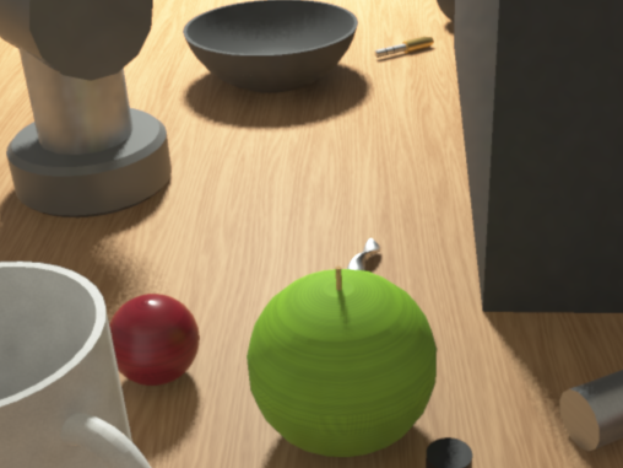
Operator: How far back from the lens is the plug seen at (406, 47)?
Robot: About 32.1 in from the camera.
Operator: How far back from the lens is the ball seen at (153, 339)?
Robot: About 16.7 in from the camera.
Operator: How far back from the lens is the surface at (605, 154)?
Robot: About 17.2 in from the camera.
